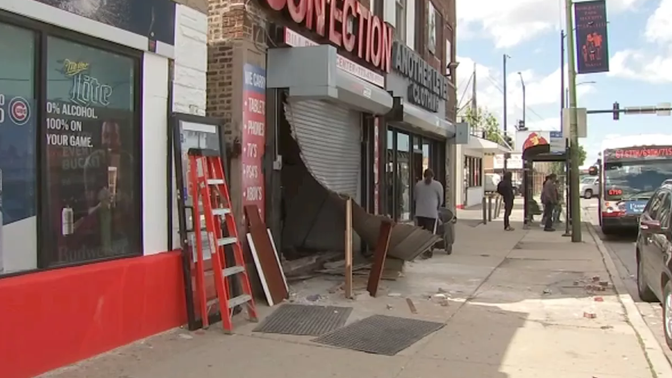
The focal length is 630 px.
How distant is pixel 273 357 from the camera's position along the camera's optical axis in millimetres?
5660

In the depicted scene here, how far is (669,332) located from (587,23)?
1188 cm

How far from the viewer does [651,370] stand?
18.0ft

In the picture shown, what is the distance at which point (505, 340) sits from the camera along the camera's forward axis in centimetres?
641

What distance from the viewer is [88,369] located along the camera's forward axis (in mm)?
5190

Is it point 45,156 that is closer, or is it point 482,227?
point 45,156

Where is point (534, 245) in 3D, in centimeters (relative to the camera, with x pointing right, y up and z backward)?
(488, -140, -1543)

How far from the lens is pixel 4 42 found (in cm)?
484

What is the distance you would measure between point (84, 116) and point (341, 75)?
420 centimetres

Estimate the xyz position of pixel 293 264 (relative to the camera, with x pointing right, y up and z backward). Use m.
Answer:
(-0.66, -1.16, -9.65)

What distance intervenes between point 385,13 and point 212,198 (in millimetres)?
7758

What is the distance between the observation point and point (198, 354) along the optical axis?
5689 millimetres

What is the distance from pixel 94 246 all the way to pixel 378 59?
768 centimetres

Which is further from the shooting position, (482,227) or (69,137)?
(482,227)

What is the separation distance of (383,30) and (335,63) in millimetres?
4344

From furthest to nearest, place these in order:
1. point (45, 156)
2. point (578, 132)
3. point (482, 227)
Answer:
point (482, 227) > point (578, 132) > point (45, 156)

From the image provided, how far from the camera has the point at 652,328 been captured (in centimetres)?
723

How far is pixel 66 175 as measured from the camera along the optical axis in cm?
543

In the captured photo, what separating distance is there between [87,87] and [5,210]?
1.40 metres

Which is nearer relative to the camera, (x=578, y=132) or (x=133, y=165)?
(x=133, y=165)

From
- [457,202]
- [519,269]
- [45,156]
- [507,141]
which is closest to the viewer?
[45,156]

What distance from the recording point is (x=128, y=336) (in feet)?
19.2

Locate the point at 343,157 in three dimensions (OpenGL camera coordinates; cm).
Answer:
(12, 55, -1099)
